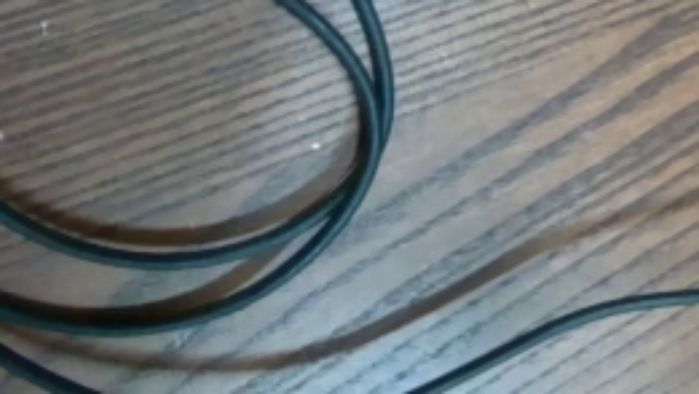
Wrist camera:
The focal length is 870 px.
Judging by eye, the point at (574,320) is twenty-three centimetres from the camera.
The depth of the point at (279,202) is twenty-one centimetres.
The z-distance from the camera to the point at (496,25) is twenty-one centimetres.
The depth of the point at (585,36) is twenty-one centimetres.
The real-world distance between the point at (496,25) and the point at (186,360) is approximately eleven centimetres.
Judging by eye, the point at (411,336) is twenty-three centimetres from the camera.
The depth of the point at (92,229) is twenty-one centimetres.
